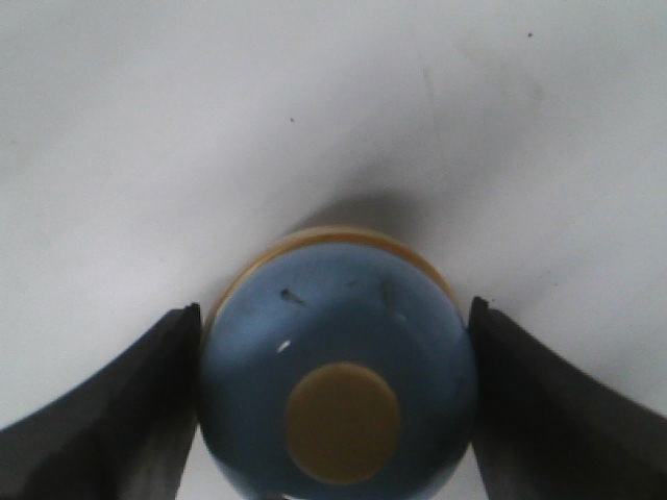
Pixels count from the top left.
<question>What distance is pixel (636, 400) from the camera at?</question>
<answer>around 15.7 centimeters</answer>
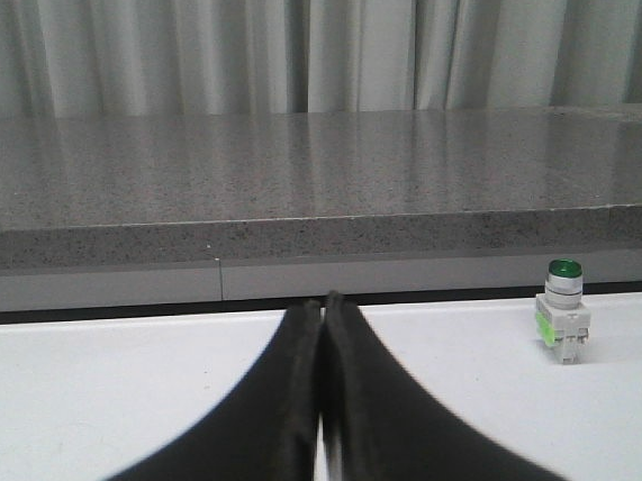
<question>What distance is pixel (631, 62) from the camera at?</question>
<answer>around 111.6 centimeters</answer>
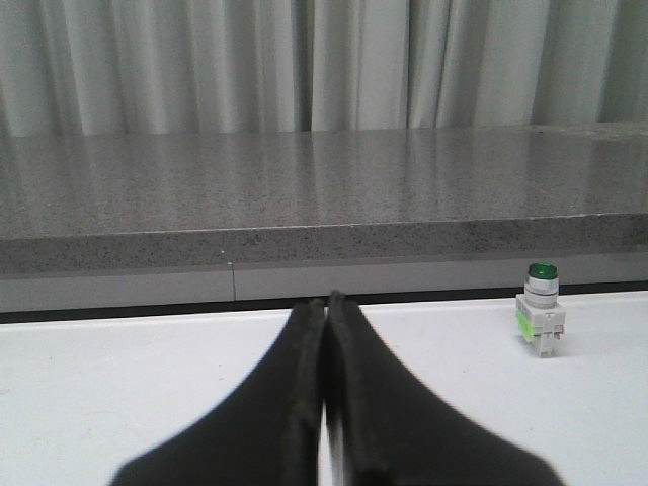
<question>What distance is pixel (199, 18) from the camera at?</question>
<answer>around 102.8 centimeters</answer>
